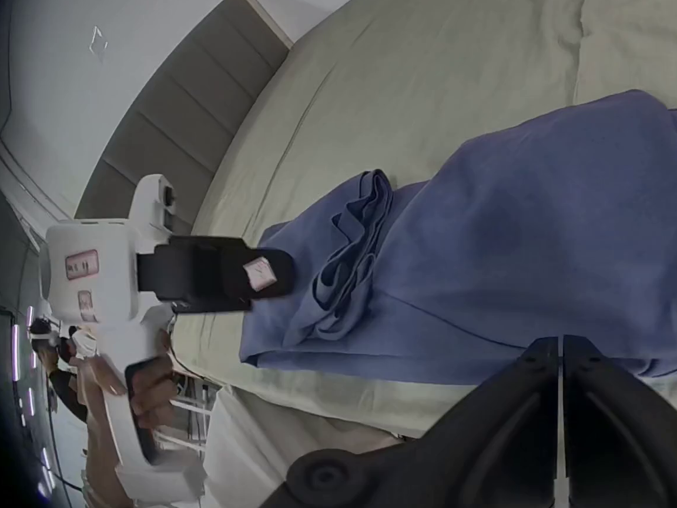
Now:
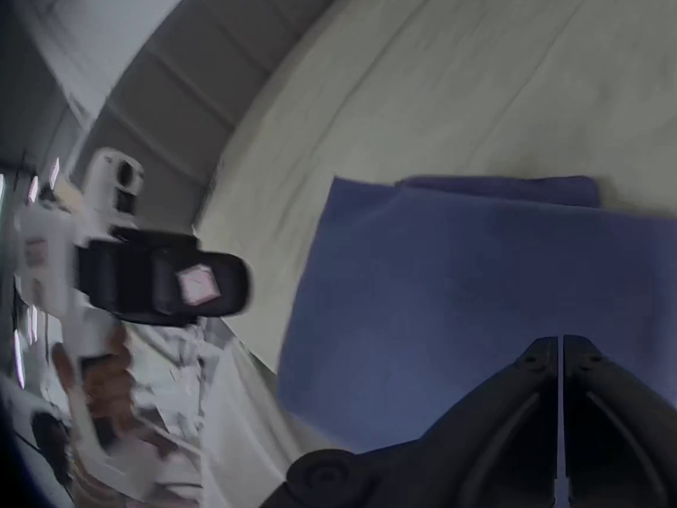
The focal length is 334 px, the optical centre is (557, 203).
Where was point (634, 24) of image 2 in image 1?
[461, 51]
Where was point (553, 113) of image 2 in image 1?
[405, 130]
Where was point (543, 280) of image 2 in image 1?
[384, 221]
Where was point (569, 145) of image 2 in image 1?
[414, 146]
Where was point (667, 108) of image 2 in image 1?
[476, 100]
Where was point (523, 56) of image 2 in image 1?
[389, 99]
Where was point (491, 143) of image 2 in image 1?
[368, 163]
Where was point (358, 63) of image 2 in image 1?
[282, 141]
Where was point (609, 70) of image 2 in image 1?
[441, 89]
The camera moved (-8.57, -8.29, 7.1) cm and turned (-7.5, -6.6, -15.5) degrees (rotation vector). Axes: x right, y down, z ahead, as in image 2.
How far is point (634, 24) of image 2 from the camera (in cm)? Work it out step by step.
In image 1: (461, 51)
Lens distortion: too large to triangulate
Estimated depth ≈ 27.0 cm
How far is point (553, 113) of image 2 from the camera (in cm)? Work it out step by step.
In image 1: (405, 130)
Lens distortion: too large to triangulate
Estimated depth ≈ 24.5 cm
